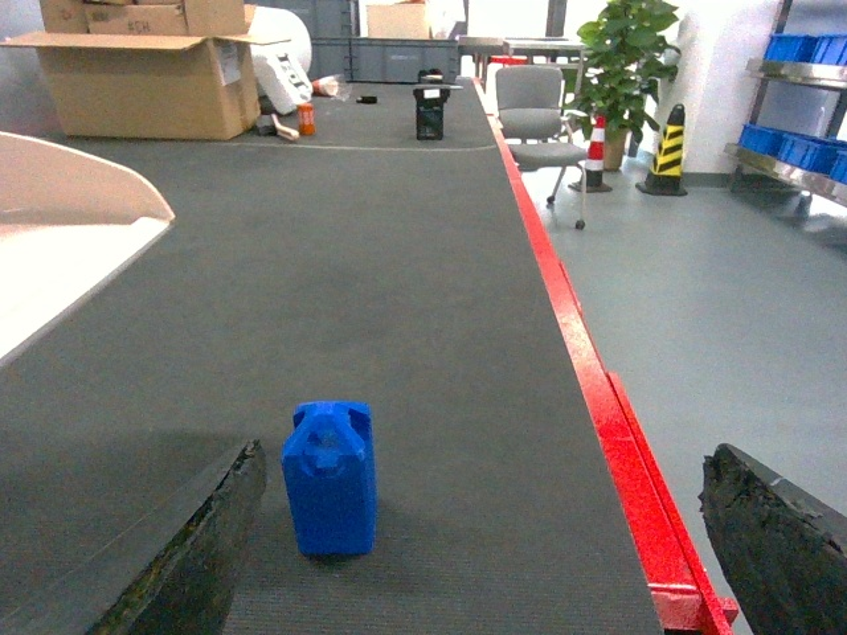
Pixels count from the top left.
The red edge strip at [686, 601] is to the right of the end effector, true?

yep

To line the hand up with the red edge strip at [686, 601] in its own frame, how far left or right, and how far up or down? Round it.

right: 14 cm and down: 22 cm

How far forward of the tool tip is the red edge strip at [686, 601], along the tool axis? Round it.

around 11 cm

